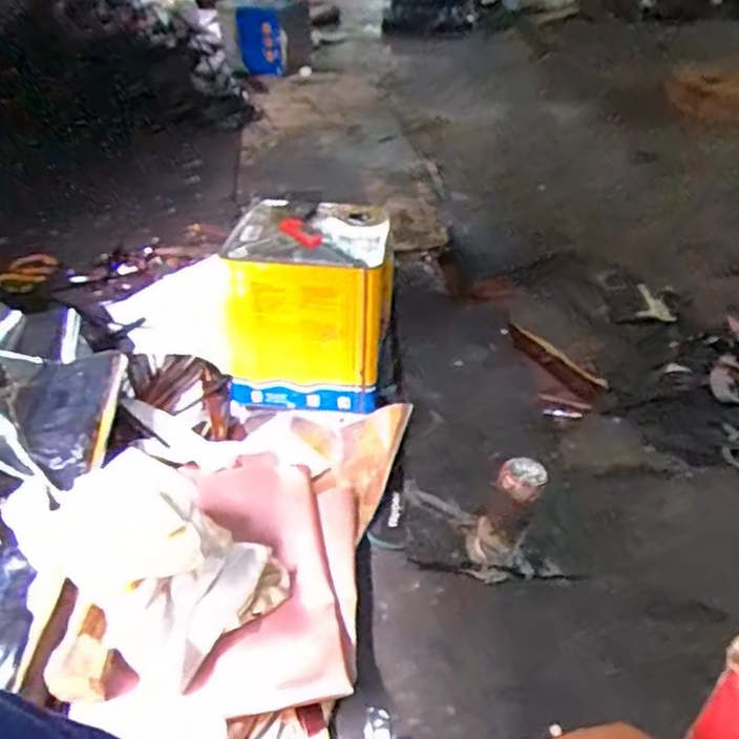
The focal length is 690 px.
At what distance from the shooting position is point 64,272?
59.76 inches

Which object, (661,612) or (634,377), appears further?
(634,377)

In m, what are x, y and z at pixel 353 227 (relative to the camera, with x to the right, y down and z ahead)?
(-0.026, -0.225, 1.091)

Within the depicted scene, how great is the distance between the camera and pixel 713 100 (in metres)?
2.17

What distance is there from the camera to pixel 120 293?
1414 millimetres

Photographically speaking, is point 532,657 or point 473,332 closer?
point 532,657

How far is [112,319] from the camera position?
129.3 cm

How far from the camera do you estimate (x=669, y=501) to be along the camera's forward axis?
1003mm

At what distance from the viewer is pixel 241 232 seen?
1.07 m

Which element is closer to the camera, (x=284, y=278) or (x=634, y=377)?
(x=284, y=278)

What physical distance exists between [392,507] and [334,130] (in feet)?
5.41

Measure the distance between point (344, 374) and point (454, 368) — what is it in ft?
0.69

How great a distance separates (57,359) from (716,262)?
4.328ft

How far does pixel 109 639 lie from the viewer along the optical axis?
29.33 inches

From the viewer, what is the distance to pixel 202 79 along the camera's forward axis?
226.2cm

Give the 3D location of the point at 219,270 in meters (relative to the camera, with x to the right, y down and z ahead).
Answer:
(-0.244, -0.162, 1.124)

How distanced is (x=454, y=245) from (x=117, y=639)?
109.0 centimetres

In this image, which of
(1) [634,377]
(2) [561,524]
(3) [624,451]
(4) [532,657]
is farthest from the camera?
(1) [634,377]

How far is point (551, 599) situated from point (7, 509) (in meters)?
0.66

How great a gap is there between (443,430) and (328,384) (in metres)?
0.20

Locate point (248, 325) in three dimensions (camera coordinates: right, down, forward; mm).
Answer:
(-190, -68, 1079)

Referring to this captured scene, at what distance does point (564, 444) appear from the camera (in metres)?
1.06

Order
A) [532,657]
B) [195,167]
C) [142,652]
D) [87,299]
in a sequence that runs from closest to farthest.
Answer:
[142,652]
[532,657]
[87,299]
[195,167]
